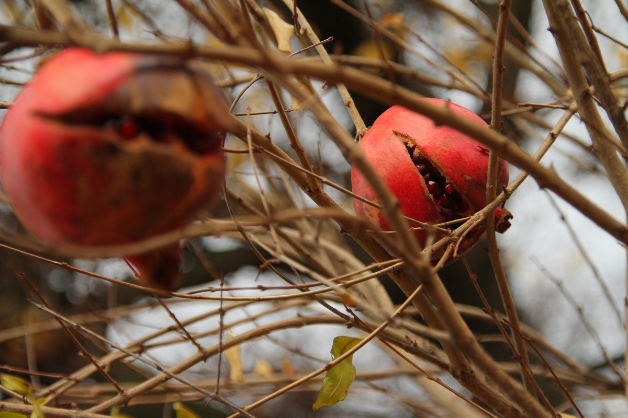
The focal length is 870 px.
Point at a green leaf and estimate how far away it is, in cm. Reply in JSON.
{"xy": [338, 373], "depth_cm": 43.5}
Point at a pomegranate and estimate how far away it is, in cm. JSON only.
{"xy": [429, 172], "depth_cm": 43.8}
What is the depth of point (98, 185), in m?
0.29
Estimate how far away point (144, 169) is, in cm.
29.1
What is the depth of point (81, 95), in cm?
28.9
